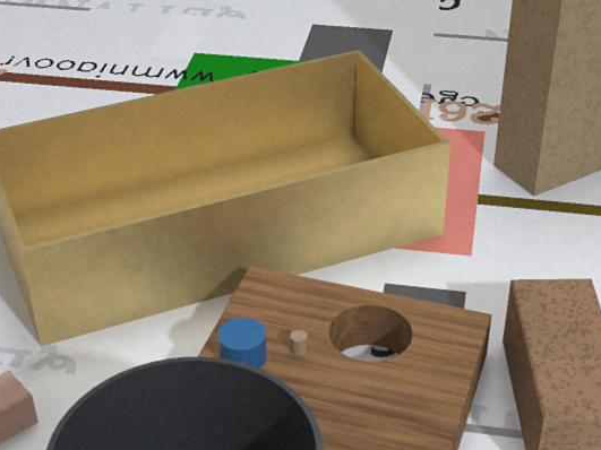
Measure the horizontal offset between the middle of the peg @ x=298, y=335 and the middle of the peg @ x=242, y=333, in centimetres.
2
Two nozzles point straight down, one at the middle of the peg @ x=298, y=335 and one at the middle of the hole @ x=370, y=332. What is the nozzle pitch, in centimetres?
3
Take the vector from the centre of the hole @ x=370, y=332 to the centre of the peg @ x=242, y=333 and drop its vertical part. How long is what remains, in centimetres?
5
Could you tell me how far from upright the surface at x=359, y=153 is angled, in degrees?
90
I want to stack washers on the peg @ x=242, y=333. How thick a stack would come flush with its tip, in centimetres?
1
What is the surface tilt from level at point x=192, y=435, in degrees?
80
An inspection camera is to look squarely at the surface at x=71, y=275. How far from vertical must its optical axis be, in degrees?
90
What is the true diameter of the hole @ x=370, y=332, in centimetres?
3
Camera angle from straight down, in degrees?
53
